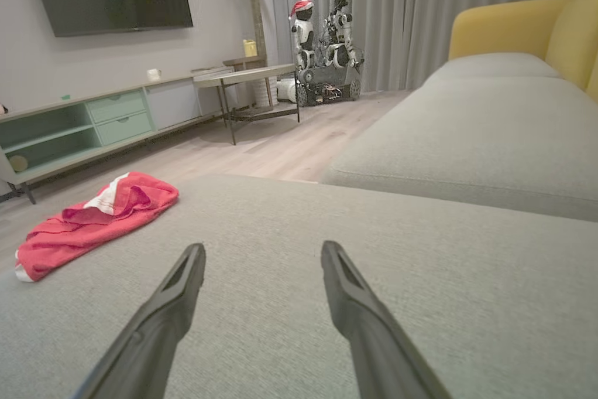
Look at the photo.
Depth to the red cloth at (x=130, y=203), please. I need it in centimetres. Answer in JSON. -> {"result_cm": 42.5}
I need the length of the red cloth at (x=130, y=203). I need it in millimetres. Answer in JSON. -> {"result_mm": 220}
